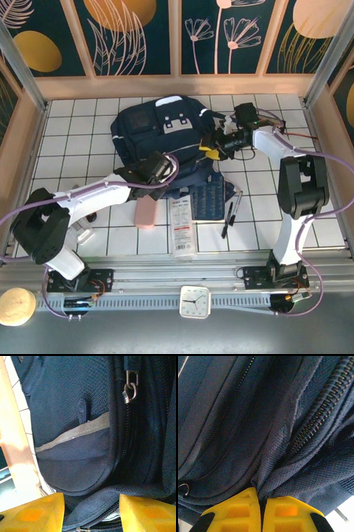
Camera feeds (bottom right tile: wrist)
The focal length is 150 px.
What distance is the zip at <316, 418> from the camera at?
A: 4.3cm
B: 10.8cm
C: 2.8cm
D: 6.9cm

D

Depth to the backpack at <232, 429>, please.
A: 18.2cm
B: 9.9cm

B

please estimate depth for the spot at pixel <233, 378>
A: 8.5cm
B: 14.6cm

A

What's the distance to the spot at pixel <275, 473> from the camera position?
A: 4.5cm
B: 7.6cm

B

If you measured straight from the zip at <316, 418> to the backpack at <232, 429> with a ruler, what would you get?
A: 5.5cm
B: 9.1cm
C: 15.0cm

A

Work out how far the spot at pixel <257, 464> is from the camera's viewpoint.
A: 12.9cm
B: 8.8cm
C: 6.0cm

B

